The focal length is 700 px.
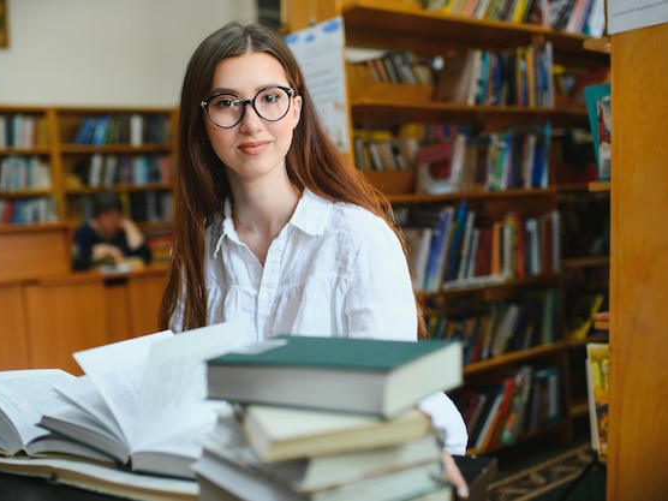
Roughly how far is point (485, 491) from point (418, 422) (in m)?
0.21

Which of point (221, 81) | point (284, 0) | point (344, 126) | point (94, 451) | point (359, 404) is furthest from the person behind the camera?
point (284, 0)

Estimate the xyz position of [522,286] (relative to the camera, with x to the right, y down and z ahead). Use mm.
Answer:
(937, 180, 3481)

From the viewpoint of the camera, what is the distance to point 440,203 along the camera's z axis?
317 centimetres

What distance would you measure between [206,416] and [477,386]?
2.52 m

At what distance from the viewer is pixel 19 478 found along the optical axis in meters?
0.87

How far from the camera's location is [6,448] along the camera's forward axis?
2.96 ft

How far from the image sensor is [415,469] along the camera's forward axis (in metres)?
0.61

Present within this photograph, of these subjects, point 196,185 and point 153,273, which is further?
point 153,273

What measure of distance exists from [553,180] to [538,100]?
0.39 m

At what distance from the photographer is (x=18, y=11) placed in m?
5.63

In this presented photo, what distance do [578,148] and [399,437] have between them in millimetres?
3255

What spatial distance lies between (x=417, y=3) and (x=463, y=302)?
4.39 ft

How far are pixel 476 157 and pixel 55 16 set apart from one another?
13.8 feet

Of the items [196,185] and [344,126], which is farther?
[344,126]

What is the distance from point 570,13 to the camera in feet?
11.5

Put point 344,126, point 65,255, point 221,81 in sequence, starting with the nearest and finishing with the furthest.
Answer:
point 221,81, point 344,126, point 65,255

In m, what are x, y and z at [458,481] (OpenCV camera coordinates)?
(0.12, 0.22, 0.67)

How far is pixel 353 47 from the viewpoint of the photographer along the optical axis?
2.99m

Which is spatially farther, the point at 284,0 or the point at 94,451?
the point at 284,0

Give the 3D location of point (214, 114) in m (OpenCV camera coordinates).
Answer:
(-0.20, -0.23, 1.19)

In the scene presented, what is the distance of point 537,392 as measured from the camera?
3.25 metres

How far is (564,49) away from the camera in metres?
3.63
